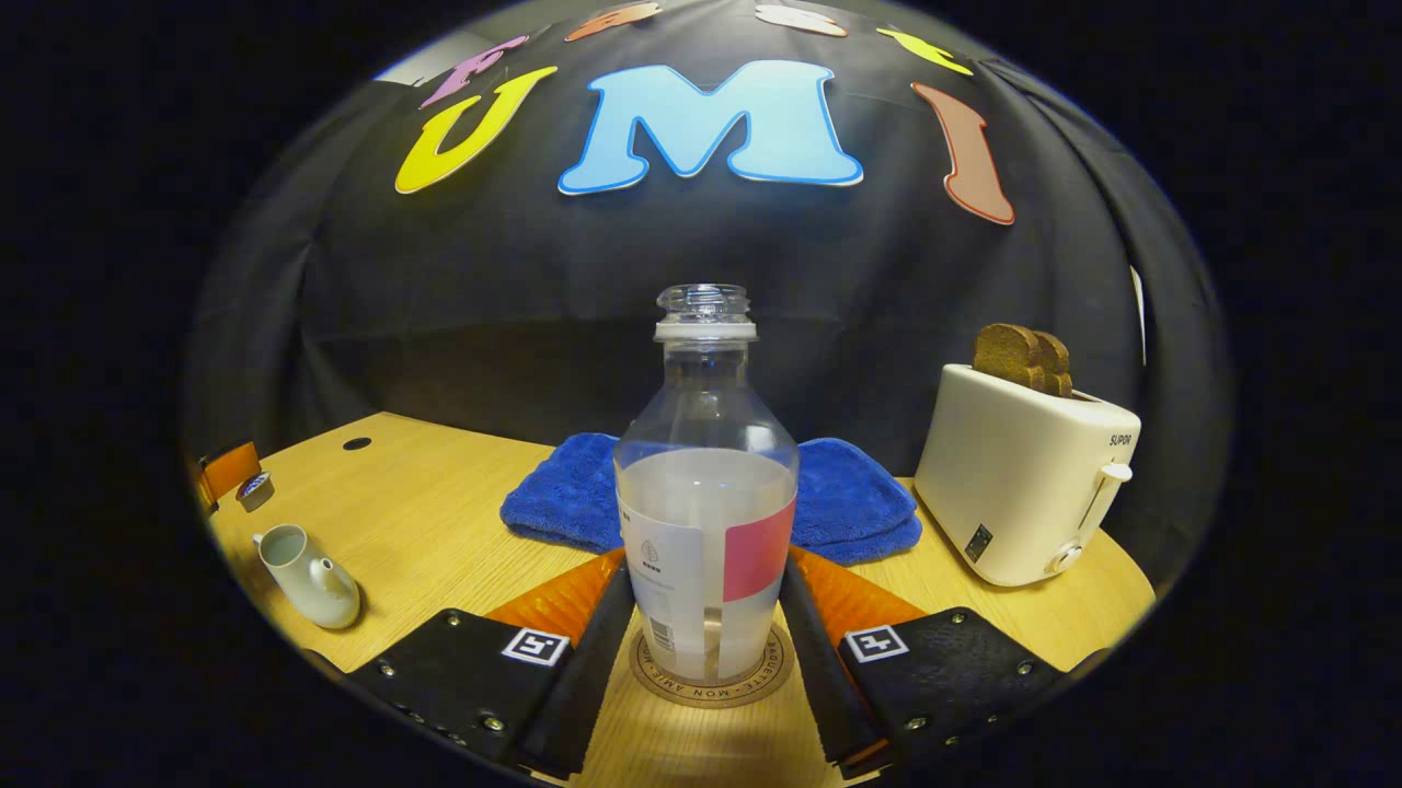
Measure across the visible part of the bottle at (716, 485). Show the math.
Physical size ≈ 5.2 cm
Edge pixels: (617, 485), (796, 485)
Size in pixels = 796 - 617 = 179 px
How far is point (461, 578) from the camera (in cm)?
17.8
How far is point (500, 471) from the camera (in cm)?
35.6
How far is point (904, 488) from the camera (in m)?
0.25
